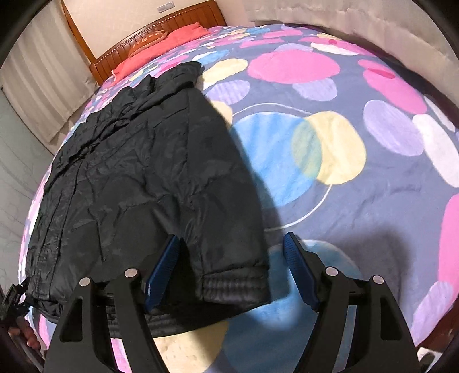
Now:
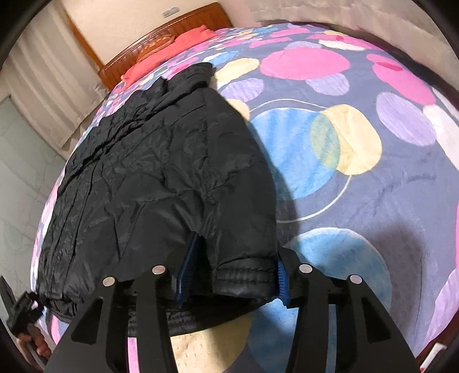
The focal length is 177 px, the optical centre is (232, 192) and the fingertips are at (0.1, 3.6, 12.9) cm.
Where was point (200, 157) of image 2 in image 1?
[180, 161]
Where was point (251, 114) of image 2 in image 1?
[234, 117]
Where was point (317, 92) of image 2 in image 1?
[303, 97]
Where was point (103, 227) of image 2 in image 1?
[87, 229]
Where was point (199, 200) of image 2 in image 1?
[176, 205]
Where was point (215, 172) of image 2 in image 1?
[195, 178]
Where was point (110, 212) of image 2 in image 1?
[93, 214]
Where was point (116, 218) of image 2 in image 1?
[99, 221]
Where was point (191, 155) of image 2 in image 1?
[171, 159]
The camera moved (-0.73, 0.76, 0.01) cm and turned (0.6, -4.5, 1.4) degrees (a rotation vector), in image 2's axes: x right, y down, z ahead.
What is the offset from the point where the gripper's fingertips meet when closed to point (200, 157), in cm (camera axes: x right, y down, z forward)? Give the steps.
In image 1: (180, 161)
Lens distortion: small
With the camera's turn undone = (180, 161) rotated by (-0.6, 4.5, -1.4) degrees = (194, 165)
Parallax in y = 165 - 157 = 8 px, too small to triangulate
Estimated depth ≈ 16.7 cm
Right of the camera = (x - centre x) · depth / focal length = (200 - 232) · 16.7 / 177 = -3.0 cm
Down from the camera = (y - centre y) · depth / focal length = (157 - 192) · 16.7 / 177 = -3.3 cm
From the fingertips = (right, down, depth) - fingertips = (-3.0, -3.3, 16.7) - (0.1, 3.6, 12.9) = (-3.1, -6.9, 3.8) cm
Between the fingers? no
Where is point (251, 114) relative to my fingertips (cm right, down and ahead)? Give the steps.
In image 1: (234, 117)
Lens distortion: small
With the camera's turn undone = (234, 117) rotated by (-0.6, 4.5, -1.4) degrees = (246, 119)
Parallax in x = 246 - 251 = -5 px, too small to triangulate
Estimated depth ≈ 19.0 cm
Right of the camera ≈ 2.2 cm
Down from the camera ≈ -9.1 cm
From the fingertips = (right, down, depth) - fingertips = (2.2, -9.1, 19.0) - (0.1, 3.6, 12.9) = (2.1, -12.7, 6.1) cm
Between the fingers? no
